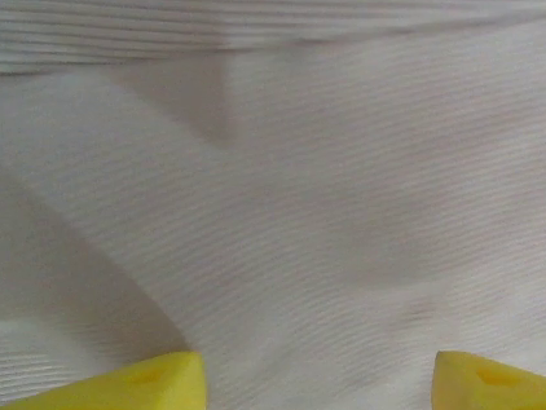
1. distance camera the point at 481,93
approximately 9.5cm
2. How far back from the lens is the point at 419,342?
approximately 11.6cm
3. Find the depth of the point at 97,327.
approximately 11.0cm
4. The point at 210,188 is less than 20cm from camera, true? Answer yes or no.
yes
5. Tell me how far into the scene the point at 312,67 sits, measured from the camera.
approximately 9.2cm
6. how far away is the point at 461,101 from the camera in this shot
approximately 9.5cm
